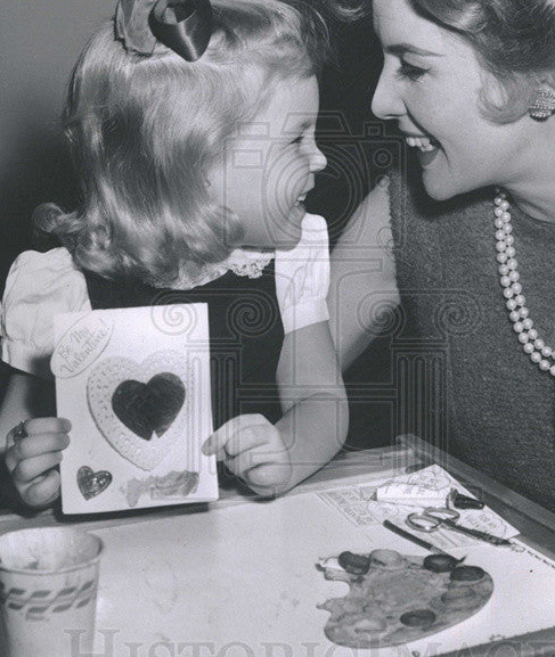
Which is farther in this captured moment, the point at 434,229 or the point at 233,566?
the point at 434,229

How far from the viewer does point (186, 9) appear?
1.05 meters

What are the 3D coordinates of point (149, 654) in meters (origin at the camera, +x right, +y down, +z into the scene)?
(-0.09, 0.24, 0.78)

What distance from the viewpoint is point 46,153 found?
1193 millimetres

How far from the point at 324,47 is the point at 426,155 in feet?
0.53

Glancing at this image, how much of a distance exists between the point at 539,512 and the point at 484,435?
0.86 ft

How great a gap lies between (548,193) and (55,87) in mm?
549

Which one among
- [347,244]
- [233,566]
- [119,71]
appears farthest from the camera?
[347,244]

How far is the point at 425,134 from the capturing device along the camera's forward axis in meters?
1.13

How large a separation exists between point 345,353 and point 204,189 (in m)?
0.27

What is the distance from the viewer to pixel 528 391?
118cm

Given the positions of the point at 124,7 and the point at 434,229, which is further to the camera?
the point at 434,229

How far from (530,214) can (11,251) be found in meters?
0.58

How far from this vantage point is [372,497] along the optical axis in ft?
3.37

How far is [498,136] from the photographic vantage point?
111 centimetres

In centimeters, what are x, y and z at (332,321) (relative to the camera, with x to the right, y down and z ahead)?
(7, -1, 129)

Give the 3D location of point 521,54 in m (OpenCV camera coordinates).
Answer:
(0.25, -0.28, 1.07)

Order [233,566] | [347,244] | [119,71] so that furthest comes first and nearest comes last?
[347,244] → [119,71] → [233,566]

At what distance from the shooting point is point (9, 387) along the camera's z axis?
44.6 inches

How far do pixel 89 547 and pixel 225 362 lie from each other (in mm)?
424

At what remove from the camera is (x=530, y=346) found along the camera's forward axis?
3.86 feet

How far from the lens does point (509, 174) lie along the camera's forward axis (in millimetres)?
1154

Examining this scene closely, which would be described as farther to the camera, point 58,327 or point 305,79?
point 305,79
